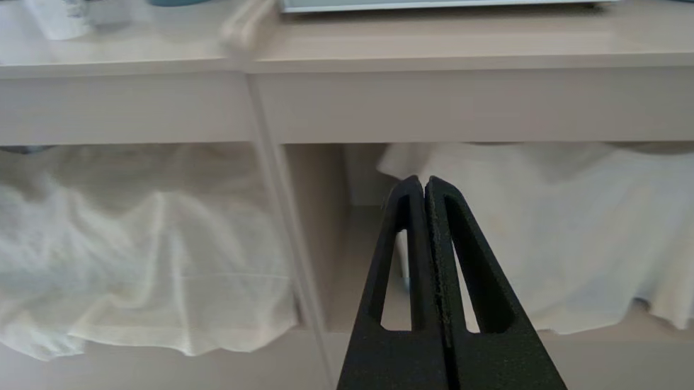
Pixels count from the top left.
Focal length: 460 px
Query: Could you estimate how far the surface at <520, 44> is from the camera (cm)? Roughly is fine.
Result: 46 centimetres.
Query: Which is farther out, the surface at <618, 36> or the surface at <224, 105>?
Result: The surface at <224, 105>.
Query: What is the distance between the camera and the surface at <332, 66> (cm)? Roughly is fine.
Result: 48 centimetres.
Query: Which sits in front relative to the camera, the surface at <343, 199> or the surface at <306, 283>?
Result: The surface at <306, 283>.
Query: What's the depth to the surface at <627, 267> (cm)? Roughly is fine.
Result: 69 centimetres.
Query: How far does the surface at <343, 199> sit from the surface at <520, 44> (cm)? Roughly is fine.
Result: 56 centimetres.
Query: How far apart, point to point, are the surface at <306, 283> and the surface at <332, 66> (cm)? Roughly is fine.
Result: 36 centimetres.
